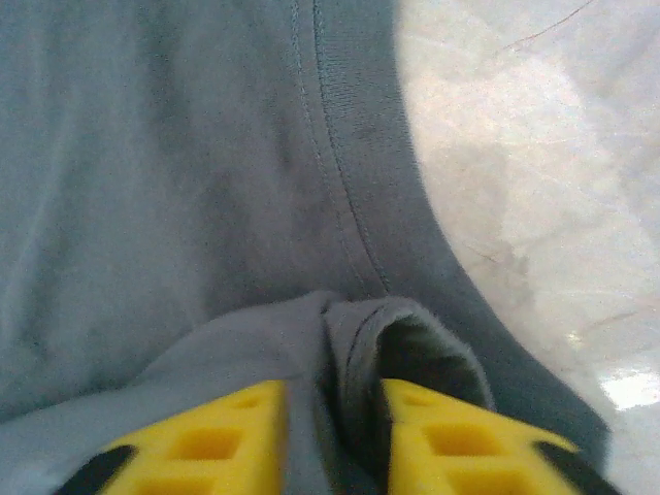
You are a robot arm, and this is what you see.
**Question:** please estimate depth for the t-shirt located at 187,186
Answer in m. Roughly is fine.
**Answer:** 0.15 m

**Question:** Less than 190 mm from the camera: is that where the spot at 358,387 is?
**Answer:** yes

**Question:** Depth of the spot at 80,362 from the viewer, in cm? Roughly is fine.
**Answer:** 17 cm

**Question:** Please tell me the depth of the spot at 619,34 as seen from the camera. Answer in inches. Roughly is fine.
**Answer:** 4 in

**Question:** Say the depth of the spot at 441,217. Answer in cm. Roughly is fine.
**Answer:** 13 cm

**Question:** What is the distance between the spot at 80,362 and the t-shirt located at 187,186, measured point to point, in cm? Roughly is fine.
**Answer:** 9 cm

